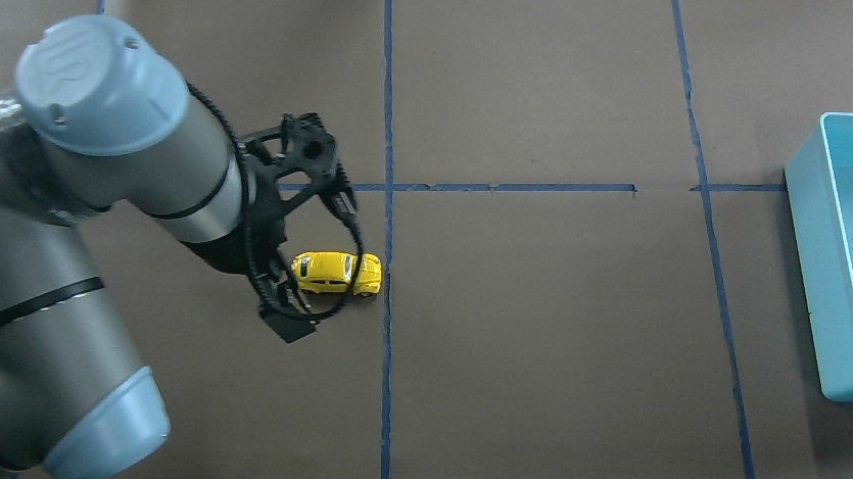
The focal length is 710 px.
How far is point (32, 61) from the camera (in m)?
0.381
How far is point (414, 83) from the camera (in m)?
0.952
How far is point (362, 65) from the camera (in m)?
0.969
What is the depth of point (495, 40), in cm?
98.3
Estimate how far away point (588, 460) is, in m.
0.788
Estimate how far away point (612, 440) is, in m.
0.791
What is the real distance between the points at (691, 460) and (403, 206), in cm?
44.0
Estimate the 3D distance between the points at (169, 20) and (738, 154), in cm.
78.3
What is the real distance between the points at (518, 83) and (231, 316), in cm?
48.2
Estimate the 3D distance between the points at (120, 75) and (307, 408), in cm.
50.2
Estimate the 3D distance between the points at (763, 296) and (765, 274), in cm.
2.8
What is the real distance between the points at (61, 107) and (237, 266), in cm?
19.6
